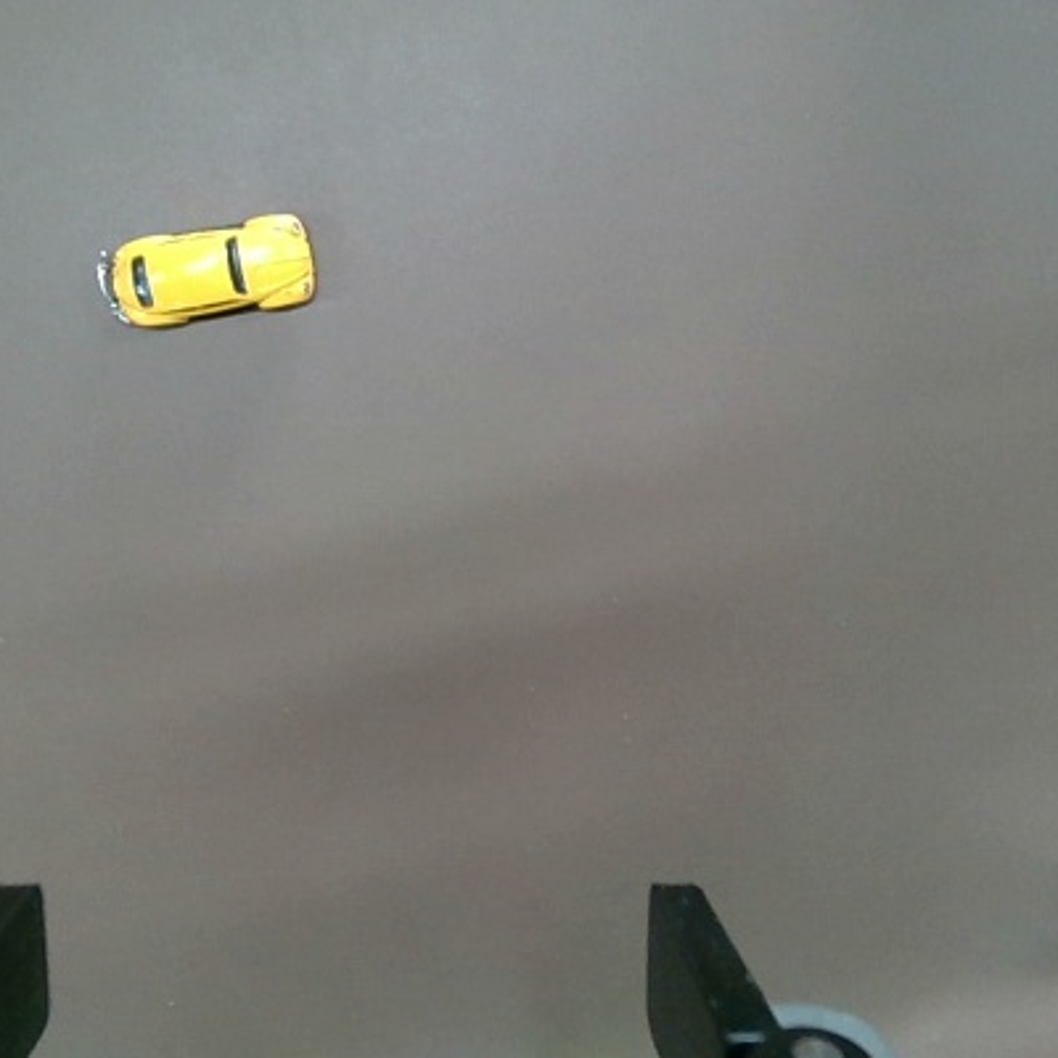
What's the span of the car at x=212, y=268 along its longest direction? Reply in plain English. A ruler laid along the car at x=212, y=268 would read about 117 mm.
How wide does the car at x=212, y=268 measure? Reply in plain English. A grasp on the car at x=212, y=268 requires a jaw opening of about 45 mm.
